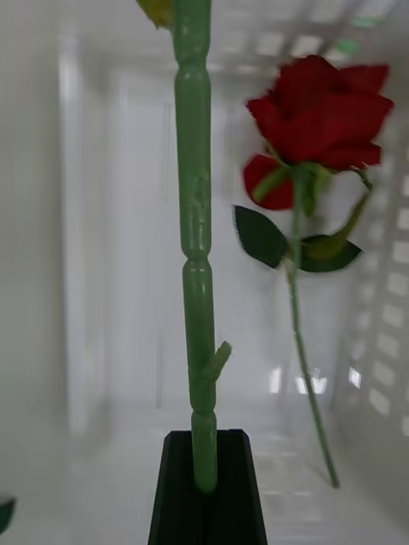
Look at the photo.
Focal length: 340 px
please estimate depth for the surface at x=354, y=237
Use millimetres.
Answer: 276 mm
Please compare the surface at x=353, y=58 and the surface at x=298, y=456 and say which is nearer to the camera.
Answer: the surface at x=353, y=58
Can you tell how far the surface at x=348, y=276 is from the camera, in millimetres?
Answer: 282 mm
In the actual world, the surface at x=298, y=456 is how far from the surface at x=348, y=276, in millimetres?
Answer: 169 mm
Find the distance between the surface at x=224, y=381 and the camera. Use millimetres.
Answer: 295 mm
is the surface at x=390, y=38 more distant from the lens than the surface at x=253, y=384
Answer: no
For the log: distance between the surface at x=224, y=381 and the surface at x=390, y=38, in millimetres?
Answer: 271 mm
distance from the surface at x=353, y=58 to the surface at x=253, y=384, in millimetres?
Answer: 260 mm
